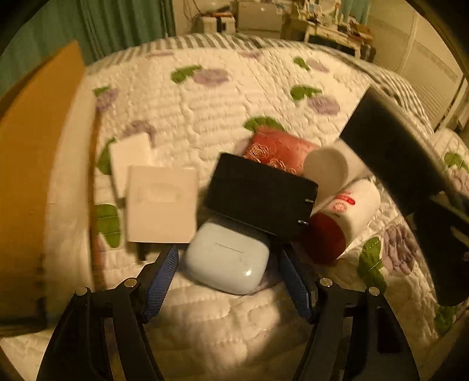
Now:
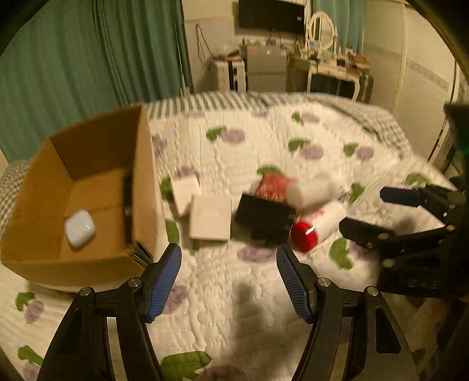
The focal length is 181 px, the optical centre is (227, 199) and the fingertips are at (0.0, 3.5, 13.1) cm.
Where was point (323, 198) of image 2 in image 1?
[354, 176]
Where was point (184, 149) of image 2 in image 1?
[138, 96]
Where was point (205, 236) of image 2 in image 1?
[150, 239]
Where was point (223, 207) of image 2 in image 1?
[182, 185]
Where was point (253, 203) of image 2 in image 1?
[242, 170]
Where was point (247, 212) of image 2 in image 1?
[230, 187]
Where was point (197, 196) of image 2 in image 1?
[137, 169]
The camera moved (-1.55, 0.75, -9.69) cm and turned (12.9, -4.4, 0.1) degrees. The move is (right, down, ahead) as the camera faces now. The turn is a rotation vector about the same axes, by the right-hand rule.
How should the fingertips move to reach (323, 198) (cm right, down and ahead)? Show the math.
In image 1: (354, 176)
Lens distortion: too large to triangulate
Depth by eye ≈ 20.2 cm
Right of the camera ≈ 12.0 cm
Down from the camera ≈ -0.1 cm
From the fingertips = (right, down, depth) − fingertips = (12.0, -0.1, 20.2) − (0.0, 3.5, 13.1) = (12.0, -3.6, 7.1) cm
If I closed now, would that point be between the fingertips? no
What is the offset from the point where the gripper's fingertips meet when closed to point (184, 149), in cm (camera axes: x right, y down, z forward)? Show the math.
In image 1: (138, 96)
Lens distortion: too large to triangulate
Depth by eye ≈ 28.9 cm
Right of the camera ≈ -7.3 cm
Down from the camera ≈ -8.4 cm
From the fingertips = (right, down, depth) − fingertips = (-7.3, -8.4, 28.9) − (0.0, 3.5, 13.1) = (-7.3, -11.9, 15.8) cm
If I closed now, would that point be between the fingertips? no
